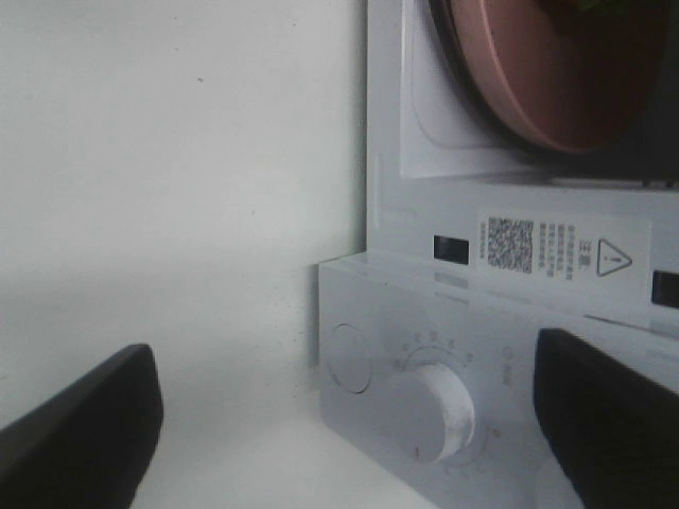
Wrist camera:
the dial located at 430,407 forward distance from tips along the tool axis: 67 millimeters
the round button located at 347,355 forward distance from tips along the tool axis: 113 millimeters
sideways alignment to the round button located at 347,355: right by 6 millimeters
